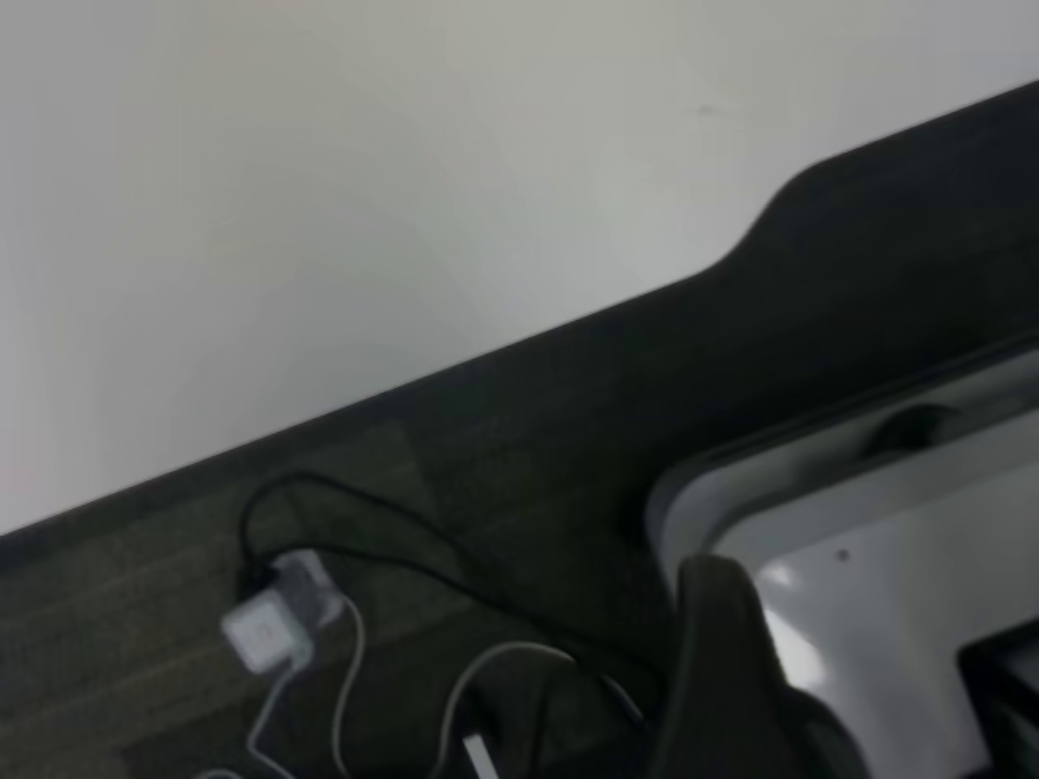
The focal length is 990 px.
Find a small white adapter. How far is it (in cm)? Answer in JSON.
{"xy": [271, 628], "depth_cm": 114.5}
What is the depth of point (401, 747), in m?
1.284
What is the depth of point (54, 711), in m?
1.248
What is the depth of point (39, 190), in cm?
41.1
